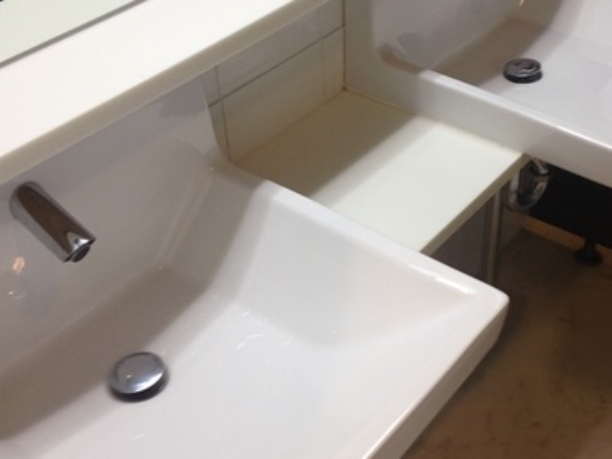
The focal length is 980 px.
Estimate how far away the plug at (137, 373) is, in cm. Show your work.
Edge pixels: (108, 376), (168, 376)
Physical span ≈ 6.8 cm
Apparent span = 168 − 108 = 60 px
Depth = focal length × physical span ÷ apparent span = 980 × 6.8 ÷ 60 = 111.1 cm
